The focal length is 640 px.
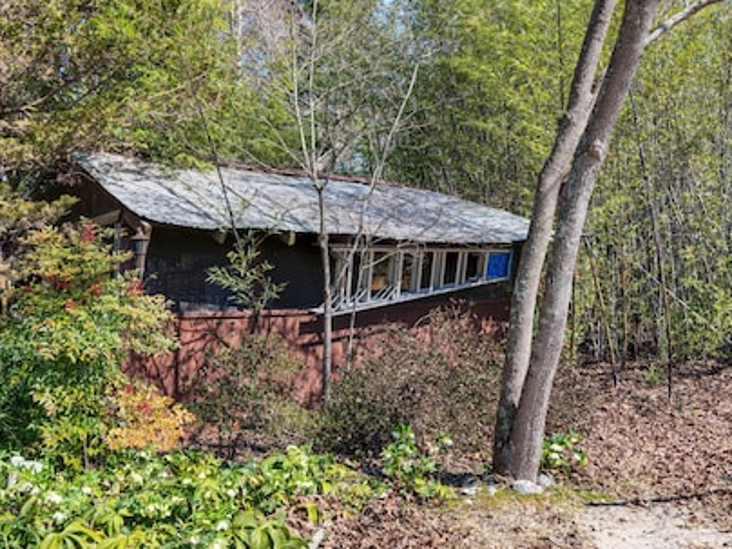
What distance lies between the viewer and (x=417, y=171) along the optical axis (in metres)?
13.2

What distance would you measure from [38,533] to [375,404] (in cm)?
262

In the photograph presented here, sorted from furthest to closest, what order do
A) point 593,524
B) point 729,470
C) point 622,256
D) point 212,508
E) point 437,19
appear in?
point 437,19 > point 622,256 > point 729,470 > point 593,524 > point 212,508

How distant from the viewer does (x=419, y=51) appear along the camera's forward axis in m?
7.98

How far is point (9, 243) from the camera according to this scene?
20.7 feet

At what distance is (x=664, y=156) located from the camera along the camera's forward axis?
24.9ft

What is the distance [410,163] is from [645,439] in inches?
340

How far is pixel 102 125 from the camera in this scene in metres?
5.81

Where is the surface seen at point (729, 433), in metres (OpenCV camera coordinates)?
(2.97, 1.31, 5.40)

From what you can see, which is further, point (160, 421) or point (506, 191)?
point (506, 191)

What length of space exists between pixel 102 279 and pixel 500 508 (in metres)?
2.89

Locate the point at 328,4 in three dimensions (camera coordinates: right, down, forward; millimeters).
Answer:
(-417, -2942, 7049)

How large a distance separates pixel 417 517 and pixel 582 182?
2304 mm

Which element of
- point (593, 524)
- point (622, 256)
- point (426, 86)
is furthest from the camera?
point (426, 86)

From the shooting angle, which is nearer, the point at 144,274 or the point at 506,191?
the point at 144,274

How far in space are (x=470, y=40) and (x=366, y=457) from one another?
7101 mm

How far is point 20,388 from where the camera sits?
359 centimetres

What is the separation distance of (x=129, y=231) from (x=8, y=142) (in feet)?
4.41

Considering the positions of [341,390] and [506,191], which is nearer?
[341,390]

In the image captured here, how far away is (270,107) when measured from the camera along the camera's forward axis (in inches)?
323

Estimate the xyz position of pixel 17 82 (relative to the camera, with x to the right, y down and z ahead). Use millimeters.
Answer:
(-3245, -1784, 5786)

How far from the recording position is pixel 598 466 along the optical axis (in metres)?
4.68

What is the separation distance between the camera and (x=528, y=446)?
164 inches
